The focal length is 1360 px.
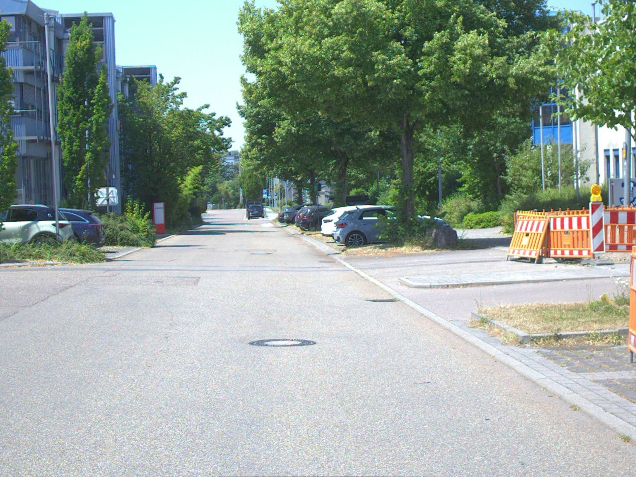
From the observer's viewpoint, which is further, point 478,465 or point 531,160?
point 531,160

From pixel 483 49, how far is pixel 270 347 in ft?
77.1

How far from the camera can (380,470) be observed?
835 cm

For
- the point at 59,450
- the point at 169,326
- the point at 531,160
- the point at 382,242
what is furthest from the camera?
the point at 531,160

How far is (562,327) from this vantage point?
51.4ft

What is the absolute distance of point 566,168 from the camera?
164 ft

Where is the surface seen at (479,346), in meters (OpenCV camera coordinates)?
(1.87, 1.23, 15.71)

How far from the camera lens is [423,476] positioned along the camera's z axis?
8.17m

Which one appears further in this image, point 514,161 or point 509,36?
point 514,161

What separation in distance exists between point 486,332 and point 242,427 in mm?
7298

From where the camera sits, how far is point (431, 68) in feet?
132

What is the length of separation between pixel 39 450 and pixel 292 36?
34.1 meters

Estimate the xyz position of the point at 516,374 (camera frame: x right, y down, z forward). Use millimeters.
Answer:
(1886, 1282, 12961)

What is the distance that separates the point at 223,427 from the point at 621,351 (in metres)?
5.93

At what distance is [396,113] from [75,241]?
10493 mm

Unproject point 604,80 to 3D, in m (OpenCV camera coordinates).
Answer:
(3.55, -1.95, 16.92)

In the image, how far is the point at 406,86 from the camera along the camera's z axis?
38628 mm

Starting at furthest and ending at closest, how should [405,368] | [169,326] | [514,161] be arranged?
1. [514,161]
2. [169,326]
3. [405,368]

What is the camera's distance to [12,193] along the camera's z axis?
38.0m

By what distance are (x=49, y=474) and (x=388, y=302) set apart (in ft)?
50.1

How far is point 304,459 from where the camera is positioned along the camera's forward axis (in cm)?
879

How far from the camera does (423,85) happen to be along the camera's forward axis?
1552 inches

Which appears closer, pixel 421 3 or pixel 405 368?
pixel 405 368
